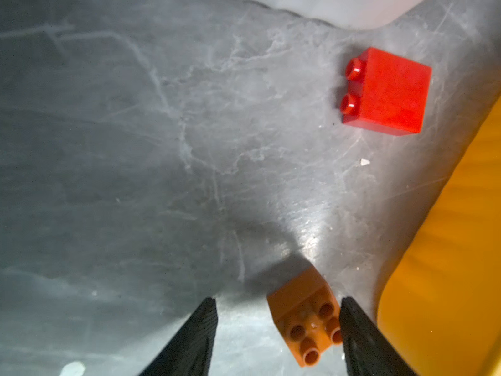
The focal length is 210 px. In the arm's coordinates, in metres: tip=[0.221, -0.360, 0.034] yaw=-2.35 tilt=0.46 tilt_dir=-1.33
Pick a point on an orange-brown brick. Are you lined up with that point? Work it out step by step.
Orange-brown brick: at (304, 322)
Where the gripper would land: (270, 285)
Gap right in the picture ≈ 0.013 m
Gap up in the picture ≈ -0.009 m
Picture right, in the arm's axes = (cos(yaw), sin(yaw)) = (cos(-2.35), sin(-2.35)) = (-0.703, -0.711)
Picture up, in the arm's axes = (-sin(yaw), cos(yaw)) = (0.711, -0.703)
Move = gap right × picture right + gap up × picture up = 0.013 × (-0.703, -0.711) + (-0.009) × (0.711, -0.703) = (-0.016, -0.003) m
Target = tip + move = (0.221, -0.360) + (-0.016, -0.003) = (0.205, -0.363) m
Length of the move = √((-0.016)² + (-0.003)²) = 0.016 m
Lined up (within 0.02 m)? 0.016 < 0.02, so yes
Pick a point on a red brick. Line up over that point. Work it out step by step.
Red brick: at (389, 94)
Where the gripper would land: (270, 285)
Gap right in the picture ≈ 0.057 m
Gap up in the picture ≈ 0.094 m
Picture right, in the arm's axes = (cos(yaw), sin(yaw)) = (cos(-2.35), sin(-2.35)) = (-0.703, -0.711)
Picture up, in the arm's axes = (-sin(yaw), cos(yaw)) = (0.711, -0.703)
Move = gap right × picture right + gap up × picture up = 0.057 × (-0.703, -0.711) + 0.094 × (0.711, -0.703) = (0.027, -0.107) m
Target = tip + move = (0.221, -0.360) + (0.027, -0.107) = (0.248, -0.467) m
Length of the move = √(0.027² + (-0.107)²) = 0.110 m
Lined up before the move (within 0.02 m)? 0.110 ≥ 0.02, so no
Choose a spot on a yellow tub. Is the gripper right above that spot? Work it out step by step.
Yellow tub: at (480, 227)
Where the gripper would land: (270, 285)
Gap right in the picture ≈ 0.095 m
Gap up in the picture ≈ 0.033 m
Picture right, in the arm's axes = (cos(yaw), sin(yaw)) = (cos(-2.35), sin(-2.35)) = (-0.703, -0.711)
Picture up, in the arm's axes = (-sin(yaw), cos(yaw)) = (0.711, -0.703)
Move = gap right × picture right + gap up × picture up = 0.095 × (-0.703, -0.711) + 0.033 × (0.711, -0.703) = (-0.043, -0.091) m
Target = tip + move = (0.221, -0.360) + (-0.043, -0.091) = (0.178, -0.451) m
Length of the move = √((-0.043)² + (-0.091)²) = 0.101 m
Lined up (within 0.02 m)? 0.101 ≥ 0.02, so no
